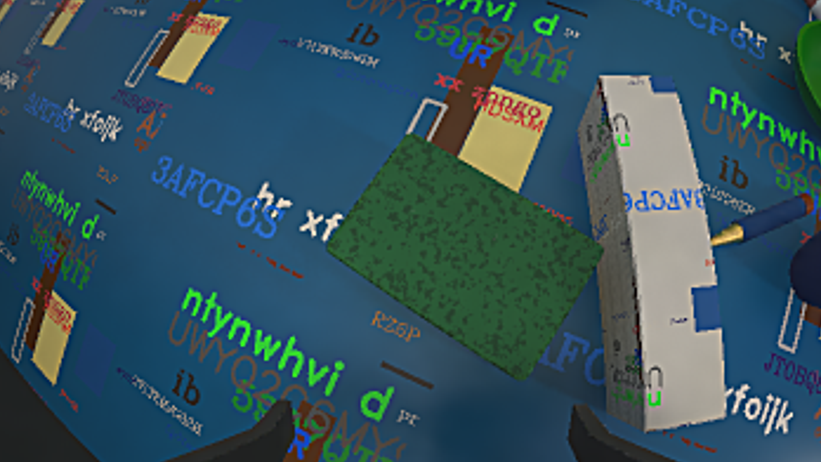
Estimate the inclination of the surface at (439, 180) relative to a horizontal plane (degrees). 0
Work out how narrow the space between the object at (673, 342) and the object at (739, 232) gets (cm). 1.9
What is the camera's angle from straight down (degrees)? 17
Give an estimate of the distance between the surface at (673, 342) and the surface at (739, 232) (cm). 9.1
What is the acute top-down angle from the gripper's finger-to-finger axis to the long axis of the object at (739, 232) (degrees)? 17
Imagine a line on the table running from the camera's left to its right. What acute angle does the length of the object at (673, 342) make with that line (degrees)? 88
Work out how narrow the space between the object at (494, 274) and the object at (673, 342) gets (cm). 0.6
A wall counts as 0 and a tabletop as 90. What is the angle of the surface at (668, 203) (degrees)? 90
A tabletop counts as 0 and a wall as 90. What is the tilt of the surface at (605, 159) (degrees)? 89
